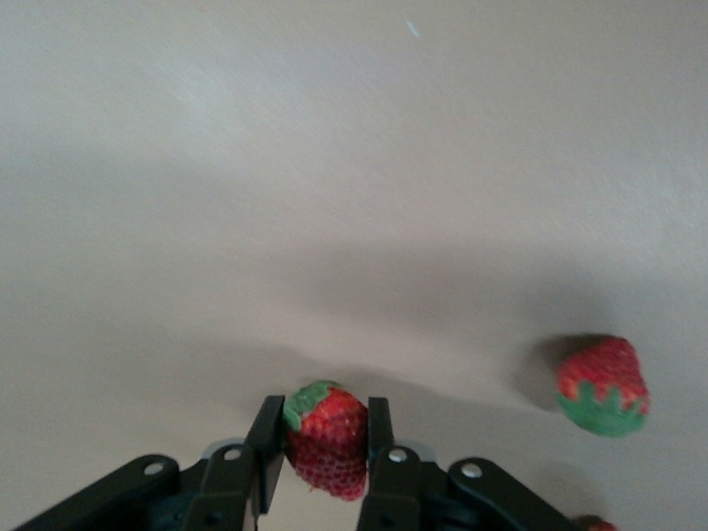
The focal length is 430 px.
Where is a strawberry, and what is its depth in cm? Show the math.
Location: (325, 417)
Edge pixels: (325, 382), (325, 490)
Size in pixels = 490 − 382 = 108 px
Real size ≈ 3.6 cm
Depth = focal length × real size ÷ size in pixels = 430 × 3.6 ÷ 108 = 14.3 cm
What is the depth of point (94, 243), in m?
0.185
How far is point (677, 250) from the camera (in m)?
0.165
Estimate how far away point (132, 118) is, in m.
0.174
